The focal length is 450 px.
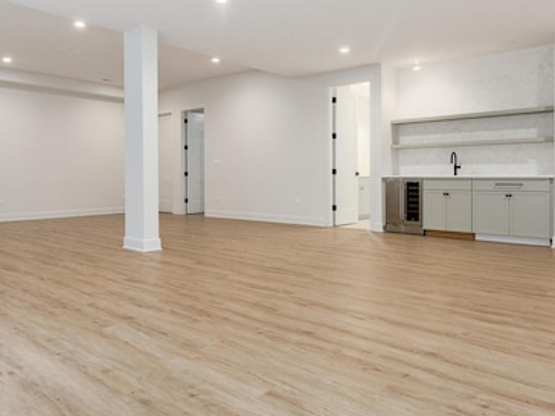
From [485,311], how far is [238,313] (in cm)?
170

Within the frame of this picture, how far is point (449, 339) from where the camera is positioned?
2651mm

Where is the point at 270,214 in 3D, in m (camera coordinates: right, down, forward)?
(-0.16, 0.10, 9.07)

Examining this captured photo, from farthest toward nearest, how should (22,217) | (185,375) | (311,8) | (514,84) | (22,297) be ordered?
(22,217), (514,84), (311,8), (22,297), (185,375)

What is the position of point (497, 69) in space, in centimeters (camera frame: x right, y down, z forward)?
(335, -214, 688)

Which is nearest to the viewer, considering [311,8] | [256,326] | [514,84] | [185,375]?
[185,375]

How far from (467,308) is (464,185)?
12.6ft

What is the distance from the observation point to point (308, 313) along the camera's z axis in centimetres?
312

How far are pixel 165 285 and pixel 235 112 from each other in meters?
6.25

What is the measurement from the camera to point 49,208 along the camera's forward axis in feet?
31.6

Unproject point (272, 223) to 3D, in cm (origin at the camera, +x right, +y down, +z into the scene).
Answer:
(-12, 28, 891)

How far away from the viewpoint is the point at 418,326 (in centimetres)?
286

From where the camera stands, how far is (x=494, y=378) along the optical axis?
2.16 m

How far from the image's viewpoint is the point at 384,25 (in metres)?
5.47

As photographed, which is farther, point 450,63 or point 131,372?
point 450,63

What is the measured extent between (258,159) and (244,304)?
240 inches

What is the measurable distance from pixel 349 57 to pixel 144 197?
13.0ft

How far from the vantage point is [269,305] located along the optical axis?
130 inches

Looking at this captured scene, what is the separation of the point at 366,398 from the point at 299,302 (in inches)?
57.1

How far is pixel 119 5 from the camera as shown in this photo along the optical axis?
461 cm

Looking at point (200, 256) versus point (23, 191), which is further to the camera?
point (23, 191)

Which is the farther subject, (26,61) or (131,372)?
(26,61)

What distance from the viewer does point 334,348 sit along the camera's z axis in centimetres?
250
